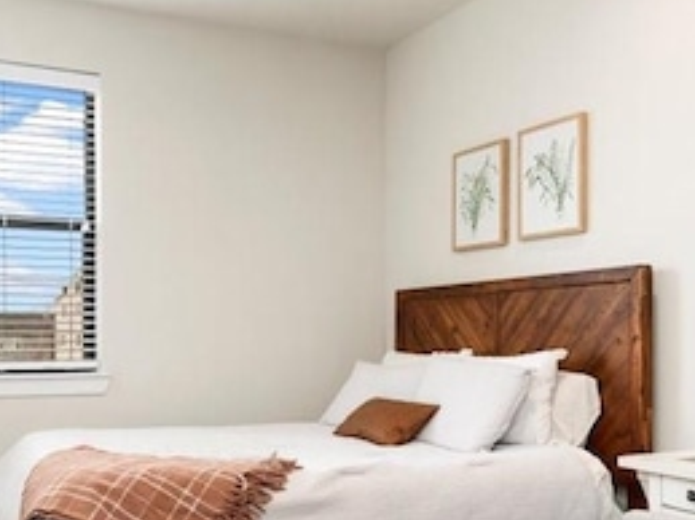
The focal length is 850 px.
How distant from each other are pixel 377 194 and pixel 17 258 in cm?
213

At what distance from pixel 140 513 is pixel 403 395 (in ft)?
6.01

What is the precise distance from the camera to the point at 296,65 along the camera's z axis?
5.00 metres

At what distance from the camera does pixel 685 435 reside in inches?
130

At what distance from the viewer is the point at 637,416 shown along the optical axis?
134 inches

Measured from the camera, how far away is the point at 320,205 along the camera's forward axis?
500cm

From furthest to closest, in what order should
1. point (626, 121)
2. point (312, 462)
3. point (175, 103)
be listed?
point (175, 103)
point (626, 121)
point (312, 462)

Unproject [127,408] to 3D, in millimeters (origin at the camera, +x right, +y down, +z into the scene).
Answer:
(-1152, 780, 4301)

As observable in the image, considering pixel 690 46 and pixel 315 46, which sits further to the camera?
pixel 315 46

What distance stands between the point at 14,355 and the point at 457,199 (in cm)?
241

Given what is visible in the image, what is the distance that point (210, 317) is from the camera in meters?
4.58

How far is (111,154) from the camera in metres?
4.40

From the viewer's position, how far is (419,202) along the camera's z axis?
4.89 meters

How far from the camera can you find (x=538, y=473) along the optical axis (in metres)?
3.17

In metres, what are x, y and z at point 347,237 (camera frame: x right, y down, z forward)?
(-0.01, -0.12, 5.07)

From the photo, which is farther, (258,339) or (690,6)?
(258,339)

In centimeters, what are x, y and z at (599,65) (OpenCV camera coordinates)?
(106, -81, 380)

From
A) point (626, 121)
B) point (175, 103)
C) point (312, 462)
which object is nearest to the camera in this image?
point (312, 462)

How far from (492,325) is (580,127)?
100cm

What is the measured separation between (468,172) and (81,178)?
1999mm

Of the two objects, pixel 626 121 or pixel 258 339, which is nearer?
pixel 626 121

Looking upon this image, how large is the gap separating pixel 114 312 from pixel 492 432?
81.1 inches

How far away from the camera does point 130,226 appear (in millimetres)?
4410
